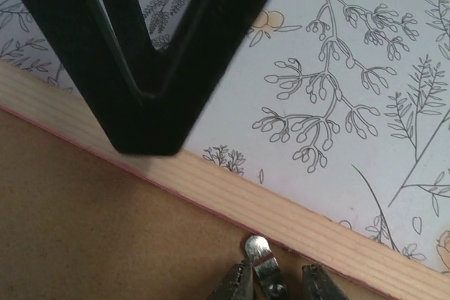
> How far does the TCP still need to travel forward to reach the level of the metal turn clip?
0.4 in
